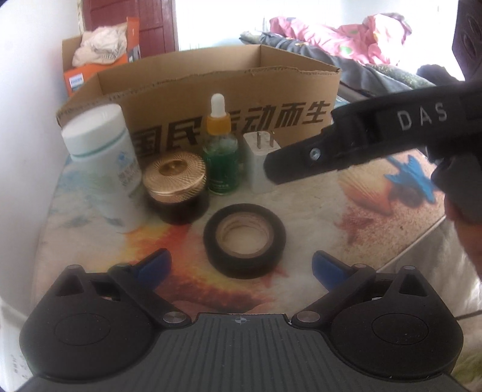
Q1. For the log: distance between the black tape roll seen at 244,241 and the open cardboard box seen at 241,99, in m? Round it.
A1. Best guess: 0.12 meters.

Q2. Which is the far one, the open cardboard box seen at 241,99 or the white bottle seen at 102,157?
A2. My answer is the open cardboard box.

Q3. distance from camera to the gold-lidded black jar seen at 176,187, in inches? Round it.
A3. Approximately 7 inches.

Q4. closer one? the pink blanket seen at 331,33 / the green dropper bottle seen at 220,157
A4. Closer: the green dropper bottle

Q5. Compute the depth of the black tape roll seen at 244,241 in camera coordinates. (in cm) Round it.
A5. Looks like 18 centimeters.

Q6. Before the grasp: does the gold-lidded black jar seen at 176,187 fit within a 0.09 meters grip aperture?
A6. yes

